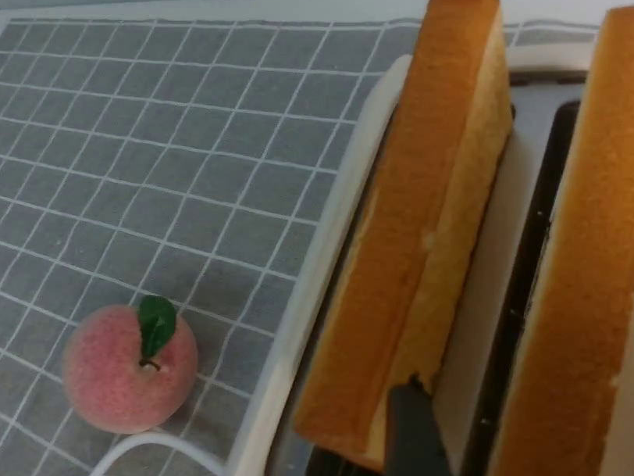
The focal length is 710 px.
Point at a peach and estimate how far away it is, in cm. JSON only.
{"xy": [126, 393], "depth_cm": 39.5}
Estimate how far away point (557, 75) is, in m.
0.228
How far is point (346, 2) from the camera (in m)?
0.545
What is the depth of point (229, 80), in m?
0.574
